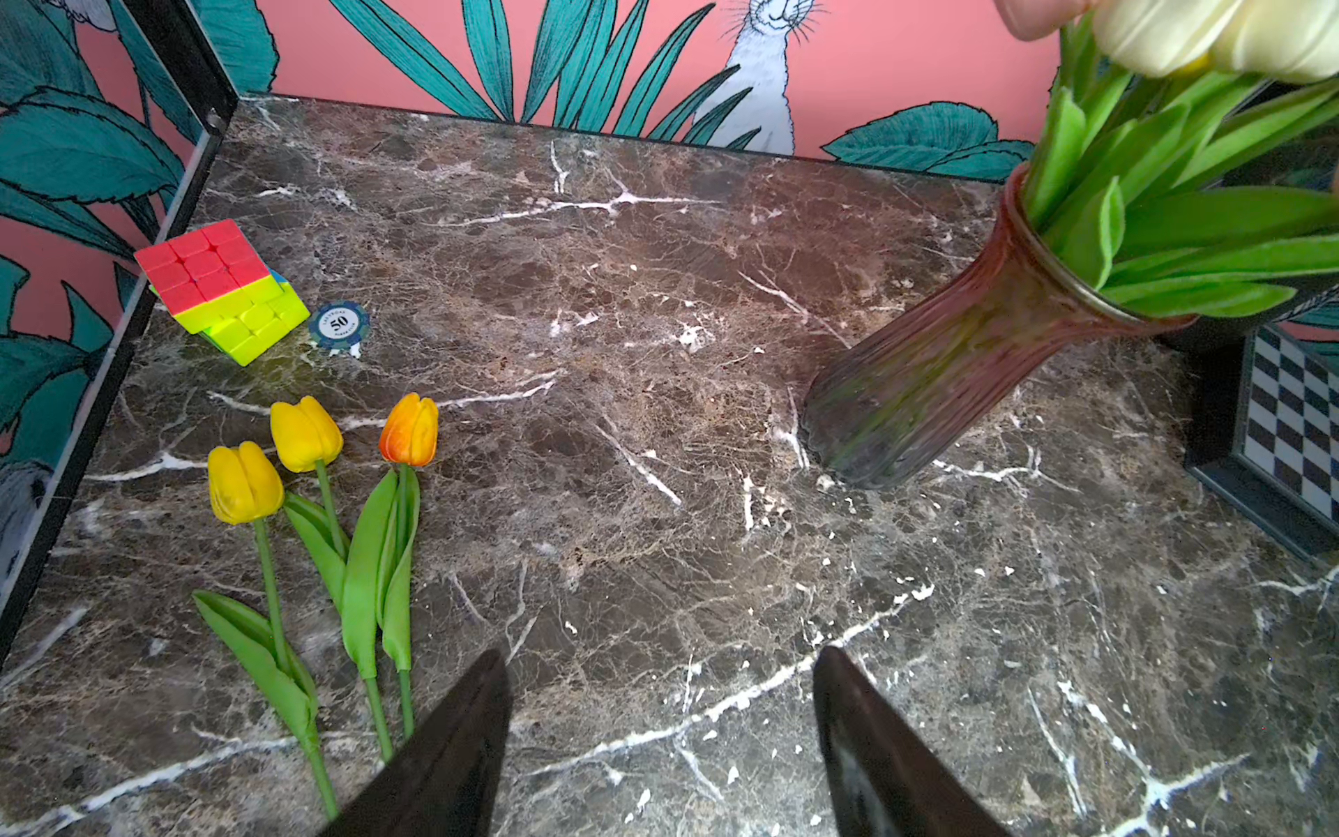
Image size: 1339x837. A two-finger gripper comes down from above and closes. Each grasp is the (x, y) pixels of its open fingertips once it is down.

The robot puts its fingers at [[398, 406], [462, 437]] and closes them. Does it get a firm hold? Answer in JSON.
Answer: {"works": true}

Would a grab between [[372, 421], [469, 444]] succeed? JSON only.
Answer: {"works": true}

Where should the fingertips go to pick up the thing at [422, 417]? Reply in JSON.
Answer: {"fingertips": [[375, 435], [457, 446]]}

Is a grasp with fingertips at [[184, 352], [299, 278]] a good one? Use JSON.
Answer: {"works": true}

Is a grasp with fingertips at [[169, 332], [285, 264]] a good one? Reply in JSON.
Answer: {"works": true}

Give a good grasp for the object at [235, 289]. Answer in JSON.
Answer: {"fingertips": [[160, 327], [305, 271]]}

